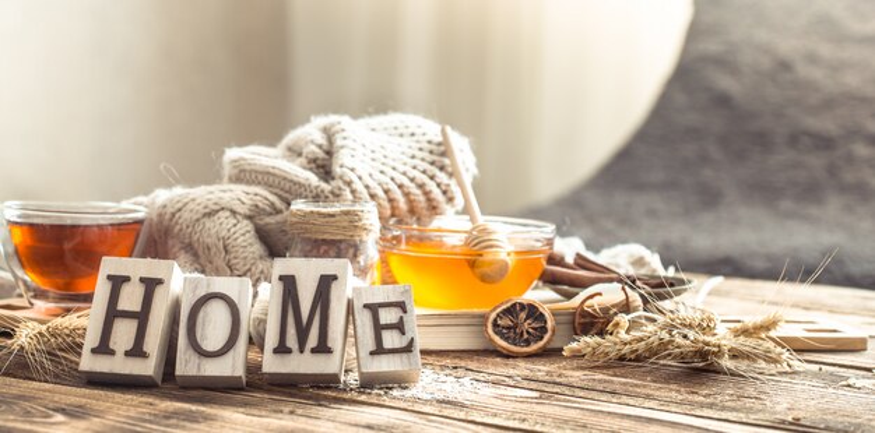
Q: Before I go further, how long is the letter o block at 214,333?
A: roughly 67 millimetres
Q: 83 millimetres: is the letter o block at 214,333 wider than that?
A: no
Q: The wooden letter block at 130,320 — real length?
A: roughly 77 millimetres
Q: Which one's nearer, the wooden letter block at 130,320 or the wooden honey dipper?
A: the wooden letter block
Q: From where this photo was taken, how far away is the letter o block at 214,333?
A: roughly 915 millimetres
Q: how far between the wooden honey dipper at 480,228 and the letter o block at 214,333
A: roughly 246 millimetres
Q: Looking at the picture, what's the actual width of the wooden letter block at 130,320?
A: roughly 50 millimetres
